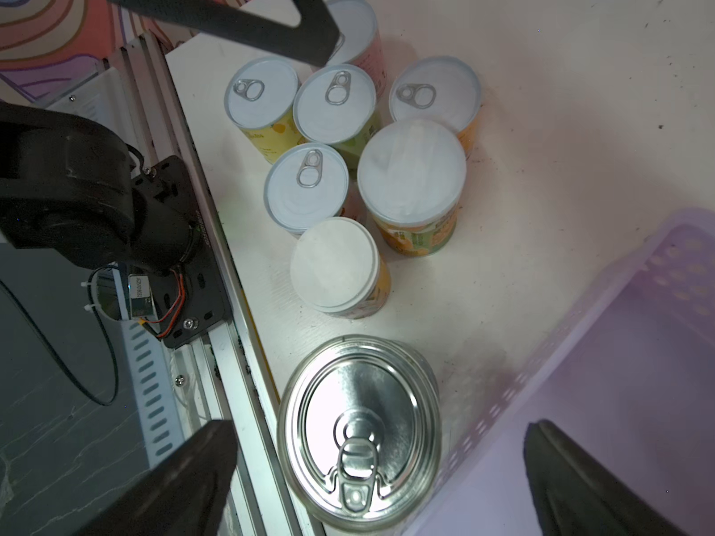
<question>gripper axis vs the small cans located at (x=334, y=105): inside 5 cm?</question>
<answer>no</answer>
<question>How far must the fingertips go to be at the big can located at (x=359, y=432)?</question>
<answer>7.7 cm</answer>
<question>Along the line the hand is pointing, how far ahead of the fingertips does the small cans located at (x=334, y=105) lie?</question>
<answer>23.1 cm</answer>
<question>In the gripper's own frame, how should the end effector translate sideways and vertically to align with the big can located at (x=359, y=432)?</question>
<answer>left: 1.4 cm, then down: 6.0 cm</answer>
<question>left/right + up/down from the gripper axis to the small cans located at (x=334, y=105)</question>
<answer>left: 4.6 cm, then up: 8.9 cm</answer>
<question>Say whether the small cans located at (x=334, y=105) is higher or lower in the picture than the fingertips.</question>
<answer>higher</answer>
